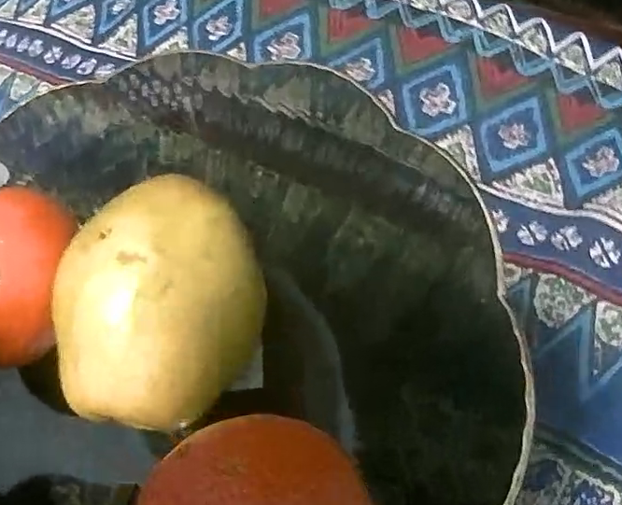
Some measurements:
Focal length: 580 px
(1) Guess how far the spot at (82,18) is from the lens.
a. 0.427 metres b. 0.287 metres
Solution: b. 0.287 metres
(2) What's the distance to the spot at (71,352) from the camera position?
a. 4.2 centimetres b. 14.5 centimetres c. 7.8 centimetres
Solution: b. 14.5 centimetres
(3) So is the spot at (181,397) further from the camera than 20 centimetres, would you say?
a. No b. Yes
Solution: a. No
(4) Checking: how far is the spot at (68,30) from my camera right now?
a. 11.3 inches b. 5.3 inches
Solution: a. 11.3 inches
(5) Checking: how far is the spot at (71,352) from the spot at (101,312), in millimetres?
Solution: 16 millimetres
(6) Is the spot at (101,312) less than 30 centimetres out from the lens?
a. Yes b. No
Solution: a. Yes
